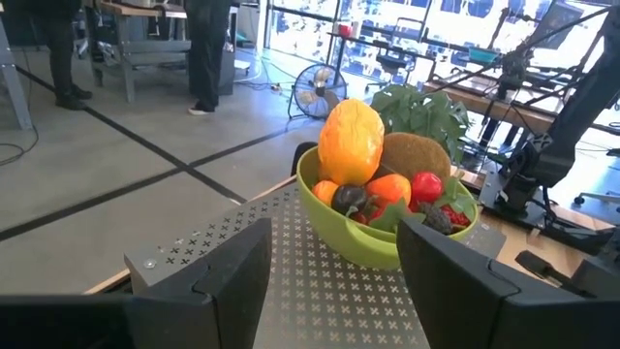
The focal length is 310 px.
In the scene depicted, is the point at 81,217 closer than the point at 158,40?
Yes

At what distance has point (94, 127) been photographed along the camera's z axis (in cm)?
253.1

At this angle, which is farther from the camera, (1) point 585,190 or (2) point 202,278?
(1) point 585,190

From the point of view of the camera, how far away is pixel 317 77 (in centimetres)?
344.8

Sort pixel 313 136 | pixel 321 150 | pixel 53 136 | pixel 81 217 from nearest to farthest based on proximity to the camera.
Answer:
pixel 321 150
pixel 81 217
pixel 53 136
pixel 313 136

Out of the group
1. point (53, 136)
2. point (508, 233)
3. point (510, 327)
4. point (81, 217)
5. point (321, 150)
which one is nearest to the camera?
point (510, 327)

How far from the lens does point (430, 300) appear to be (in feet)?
0.274

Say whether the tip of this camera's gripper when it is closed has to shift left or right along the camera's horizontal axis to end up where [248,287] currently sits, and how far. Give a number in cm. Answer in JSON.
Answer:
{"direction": "left", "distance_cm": 2.6}

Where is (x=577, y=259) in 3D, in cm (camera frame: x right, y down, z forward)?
(48.9, 15.0, 57.0)

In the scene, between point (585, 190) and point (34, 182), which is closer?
point (34, 182)

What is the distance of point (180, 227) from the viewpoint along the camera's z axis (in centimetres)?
169.9

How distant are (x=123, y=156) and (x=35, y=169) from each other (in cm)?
48.9

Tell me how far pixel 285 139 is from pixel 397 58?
1876 mm

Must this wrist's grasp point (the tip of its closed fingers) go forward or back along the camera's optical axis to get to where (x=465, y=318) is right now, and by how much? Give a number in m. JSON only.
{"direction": "back", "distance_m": 0.041}

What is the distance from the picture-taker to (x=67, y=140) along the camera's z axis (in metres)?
2.298

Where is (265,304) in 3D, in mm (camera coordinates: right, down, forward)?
(-34, 92, 227)

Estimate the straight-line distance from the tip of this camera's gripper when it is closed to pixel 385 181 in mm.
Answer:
140

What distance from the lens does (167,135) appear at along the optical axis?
262.2 centimetres

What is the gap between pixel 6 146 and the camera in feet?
6.887

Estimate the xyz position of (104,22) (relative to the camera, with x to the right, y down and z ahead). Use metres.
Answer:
(-2.124, -1.579, 3.165)

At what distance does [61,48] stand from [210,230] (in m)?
3.389

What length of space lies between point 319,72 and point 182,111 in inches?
59.11

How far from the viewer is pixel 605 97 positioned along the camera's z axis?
1.612ft

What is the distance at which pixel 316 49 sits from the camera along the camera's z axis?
4.757 metres

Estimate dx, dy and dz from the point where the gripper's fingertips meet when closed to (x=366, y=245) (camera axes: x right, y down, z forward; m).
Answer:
(0.024, 0.024, 0.088)

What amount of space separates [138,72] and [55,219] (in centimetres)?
285.5

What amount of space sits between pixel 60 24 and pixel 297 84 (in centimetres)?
213.9
